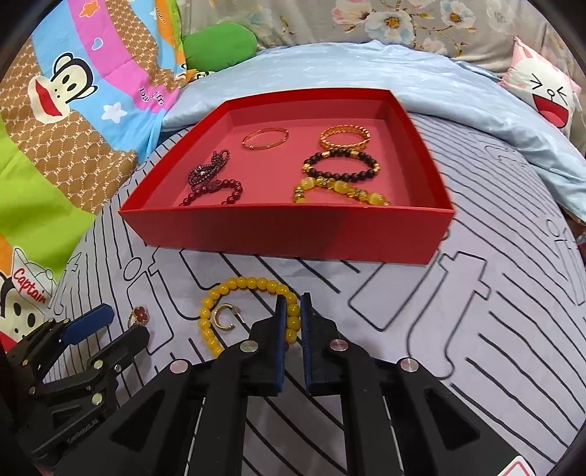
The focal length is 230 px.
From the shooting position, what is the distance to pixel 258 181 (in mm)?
213

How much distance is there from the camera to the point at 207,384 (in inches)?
2.46

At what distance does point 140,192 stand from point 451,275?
0.26 meters

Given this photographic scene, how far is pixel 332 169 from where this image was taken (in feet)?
0.68

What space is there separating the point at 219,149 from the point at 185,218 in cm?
17.8

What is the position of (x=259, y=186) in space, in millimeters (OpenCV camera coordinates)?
(-33, -57, 208)

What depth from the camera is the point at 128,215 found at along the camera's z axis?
5.83 inches

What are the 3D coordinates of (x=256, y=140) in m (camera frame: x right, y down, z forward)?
(-0.049, -0.138, 0.271)

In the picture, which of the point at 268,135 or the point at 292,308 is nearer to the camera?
the point at 292,308

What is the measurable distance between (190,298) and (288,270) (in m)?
0.07

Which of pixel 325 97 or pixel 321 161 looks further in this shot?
pixel 325 97

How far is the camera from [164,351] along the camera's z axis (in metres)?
0.13

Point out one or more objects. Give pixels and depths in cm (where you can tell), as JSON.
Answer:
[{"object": "red tray", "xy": [285, 230], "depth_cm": 12.9}, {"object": "red flower", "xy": [136, 314], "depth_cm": 14.0}, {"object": "small gold earring", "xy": [224, 317], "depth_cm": 13.7}, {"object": "pink face pillow", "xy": [549, 90]}, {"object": "green cushion", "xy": [219, 46]}, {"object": "light blue cover", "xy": [329, 69], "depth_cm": 38.8}]

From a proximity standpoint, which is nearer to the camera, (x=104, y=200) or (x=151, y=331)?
(x=151, y=331)

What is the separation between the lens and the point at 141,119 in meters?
0.36

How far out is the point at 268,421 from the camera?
0.10m

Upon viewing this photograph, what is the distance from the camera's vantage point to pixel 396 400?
57 millimetres

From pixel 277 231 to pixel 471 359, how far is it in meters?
0.14
